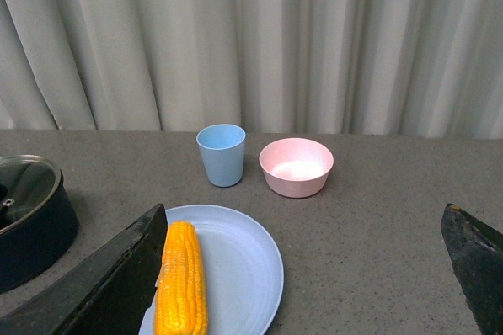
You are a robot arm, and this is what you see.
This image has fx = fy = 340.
Question: From where this photo was taken, how far away is the corn? Report lengths in inches. Return JSON.
Answer: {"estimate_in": 12.7}

Question: Vertically, in the tool's frame, how far is it from the tool tip's line to the corn? Report lengths in inches. Return JSON. Use signs: + is down.
Answer: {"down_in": 9.0}

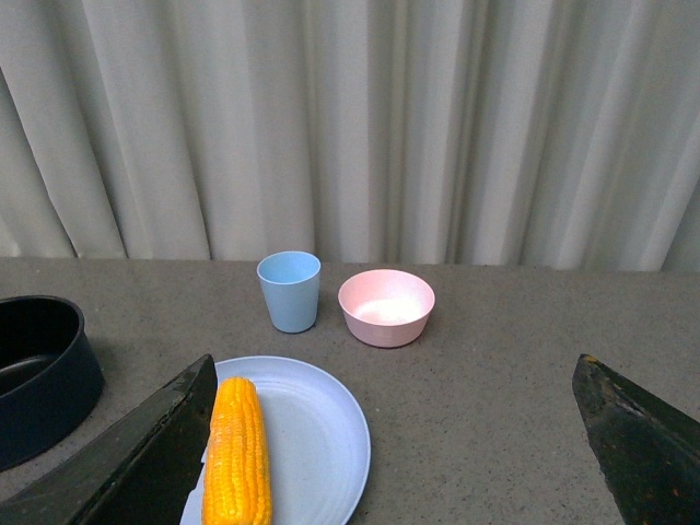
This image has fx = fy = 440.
Question: From where this photo was taken, how far away is the corn? Report lengths in inches. Return JSON.
Answer: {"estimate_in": 12.7}

Question: Vertically, in the tool's frame, how far is it from the tool tip's line to the corn? Report lengths in inches. Return JSON. Positive means down.
Answer: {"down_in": 8.9}

